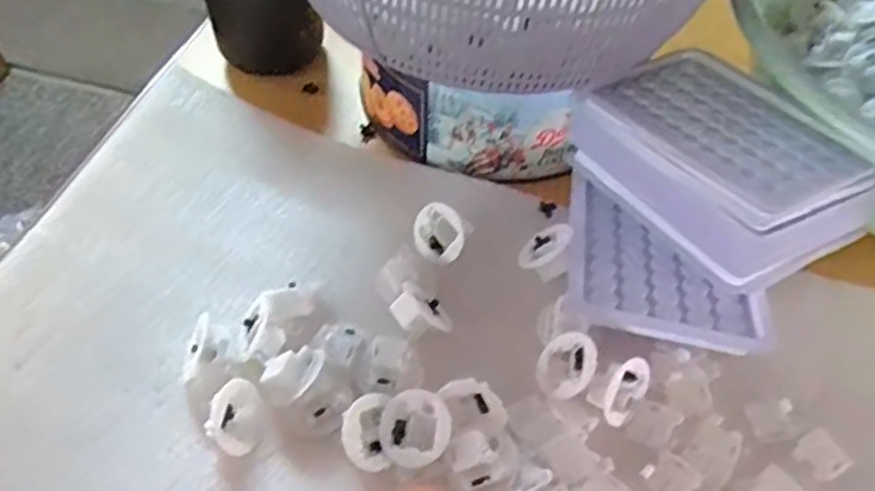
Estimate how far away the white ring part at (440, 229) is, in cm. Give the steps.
Opposite edges: (439, 202), (439, 265)
Real size ~ 3.4 cm
Size in the image = 265 - 202 = 63 px
Focal length ~ 720 px
Distance from the camera = focal length * real size / size in the image = 720 * 3.4 / 63 = 38.9 cm
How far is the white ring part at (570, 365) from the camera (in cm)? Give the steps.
Opposite edges: (566, 332), (566, 399)
Real size ~ 3.2 cm
Size in the image = 399 - 332 = 67 px
Distance from the camera = focal length * real size / size in the image = 720 * 3.2 / 67 = 34.4 cm
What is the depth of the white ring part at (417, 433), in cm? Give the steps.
Opposite edges: (415, 388), (415, 468)
Real size ~ 3.5 cm
Size in the image = 468 - 388 = 80 px
Distance from the camera = focal length * real size / size in the image = 720 * 3.5 / 80 = 31.5 cm
